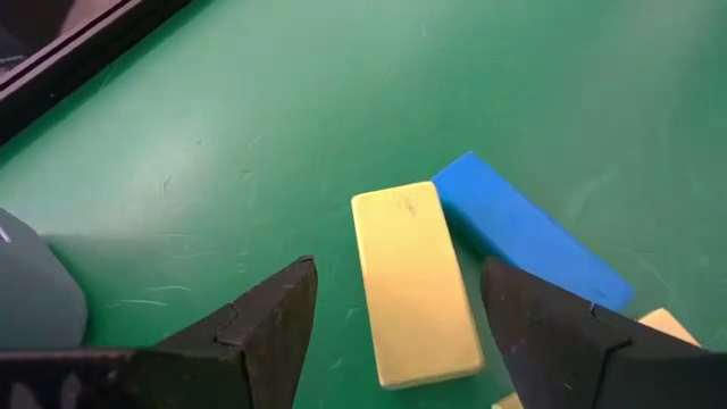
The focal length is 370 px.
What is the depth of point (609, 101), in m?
0.182
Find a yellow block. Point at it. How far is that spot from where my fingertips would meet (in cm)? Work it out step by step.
Where the fingertips would meet: at (400, 271), depth ~ 11.0 cm
Yellow block: at (427, 350), depth ~ 10.2 cm
Forward = object depth - fingertip depth = 10.2 - 11.0 = -0.8 cm
Right of the fingertips ~ 0.7 cm
Down from the fingertips ~ 2.1 cm
Total distance = sqrt(forward**2 + right**2 + down**2) = sqrt((-0.8)**2 + 0.7**2 + 2.1**2) = 2.4 cm
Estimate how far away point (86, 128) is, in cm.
21.1
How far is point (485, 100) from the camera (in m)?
0.191
